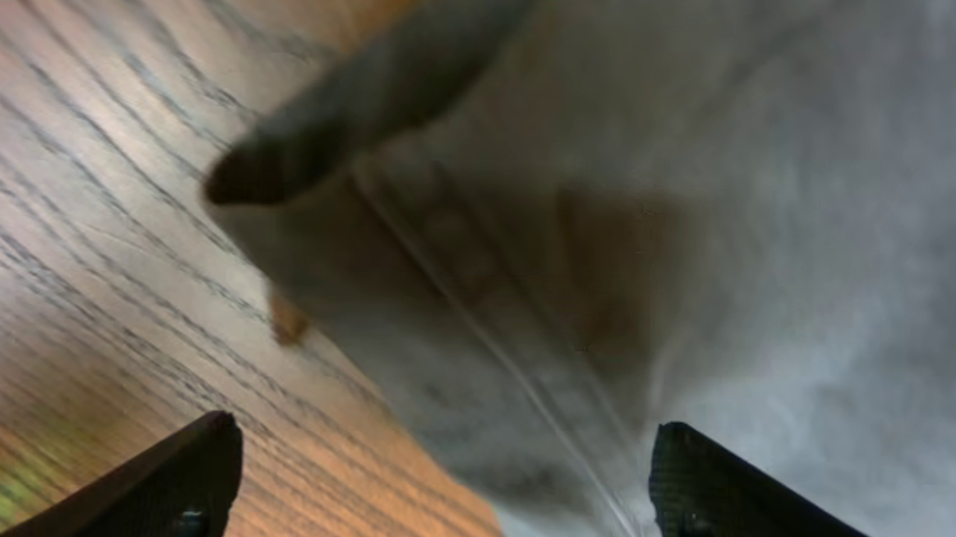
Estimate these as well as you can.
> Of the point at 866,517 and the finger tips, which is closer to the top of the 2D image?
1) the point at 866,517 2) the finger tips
2) the finger tips
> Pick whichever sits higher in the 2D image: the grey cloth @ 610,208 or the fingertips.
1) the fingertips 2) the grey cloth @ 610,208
2) the grey cloth @ 610,208
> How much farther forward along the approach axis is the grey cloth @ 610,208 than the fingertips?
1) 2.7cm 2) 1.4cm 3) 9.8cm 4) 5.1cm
2) 1.4cm
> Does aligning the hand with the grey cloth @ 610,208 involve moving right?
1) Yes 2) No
1) Yes
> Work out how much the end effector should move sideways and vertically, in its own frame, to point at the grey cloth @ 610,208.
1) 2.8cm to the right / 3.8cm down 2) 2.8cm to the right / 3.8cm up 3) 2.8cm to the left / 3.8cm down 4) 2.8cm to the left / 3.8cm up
2) 2.8cm to the right / 3.8cm up
